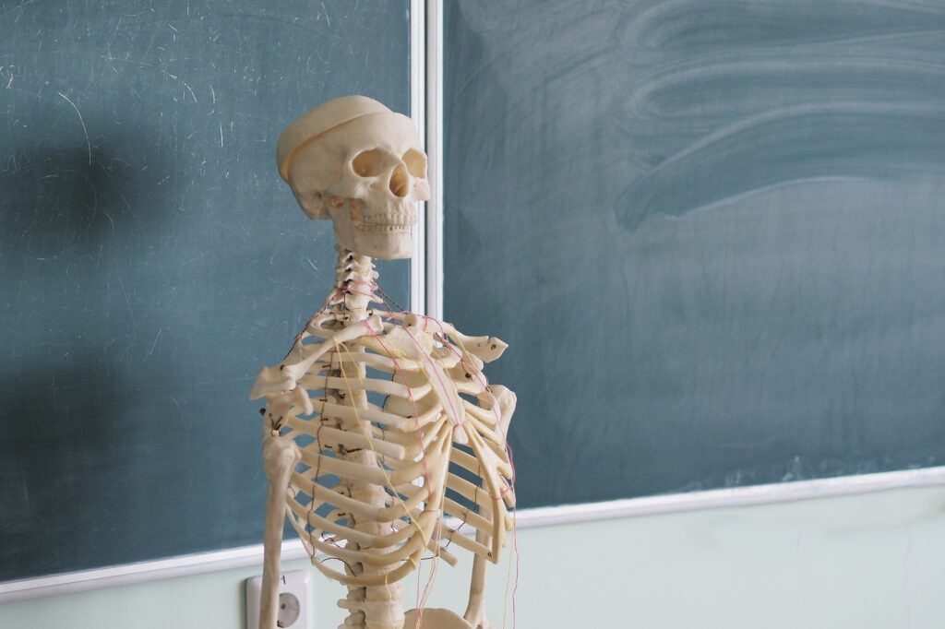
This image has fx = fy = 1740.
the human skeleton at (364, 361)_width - 0.3 m.
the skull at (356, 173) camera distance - 2.2 m.
